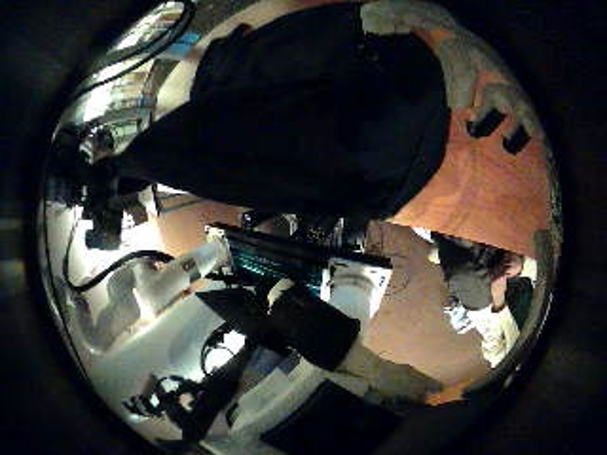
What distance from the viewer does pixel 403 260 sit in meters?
0.880

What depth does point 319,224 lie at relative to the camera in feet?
1.153

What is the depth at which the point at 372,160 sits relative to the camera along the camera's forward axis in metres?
0.158

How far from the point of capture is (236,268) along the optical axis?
0.489 metres

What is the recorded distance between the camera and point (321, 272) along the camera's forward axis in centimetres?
32.0

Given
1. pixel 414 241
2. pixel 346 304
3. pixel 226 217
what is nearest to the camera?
pixel 346 304

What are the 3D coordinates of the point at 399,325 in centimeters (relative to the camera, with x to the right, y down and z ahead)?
(100.1, 100.9, 103.5)

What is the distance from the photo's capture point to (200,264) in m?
0.377

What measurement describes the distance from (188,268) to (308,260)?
1.147ft

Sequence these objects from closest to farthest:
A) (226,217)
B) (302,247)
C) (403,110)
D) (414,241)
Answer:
1. (403,110)
2. (302,247)
3. (414,241)
4. (226,217)

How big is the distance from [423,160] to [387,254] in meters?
0.990

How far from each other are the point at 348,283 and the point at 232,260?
1.286 feet

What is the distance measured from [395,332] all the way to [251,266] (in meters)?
1.675

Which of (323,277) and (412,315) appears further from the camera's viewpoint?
(412,315)

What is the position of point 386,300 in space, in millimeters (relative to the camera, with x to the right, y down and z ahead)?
(764, 671, 1035)

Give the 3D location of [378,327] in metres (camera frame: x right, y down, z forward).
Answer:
(0.829, 1.073, 1.155)

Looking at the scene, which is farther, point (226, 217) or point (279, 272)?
point (226, 217)

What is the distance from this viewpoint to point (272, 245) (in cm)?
37.1

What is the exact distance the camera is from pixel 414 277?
0.867m

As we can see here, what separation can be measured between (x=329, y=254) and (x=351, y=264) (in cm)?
5.2

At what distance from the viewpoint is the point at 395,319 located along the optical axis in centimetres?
104.0

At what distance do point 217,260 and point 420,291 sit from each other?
1396mm
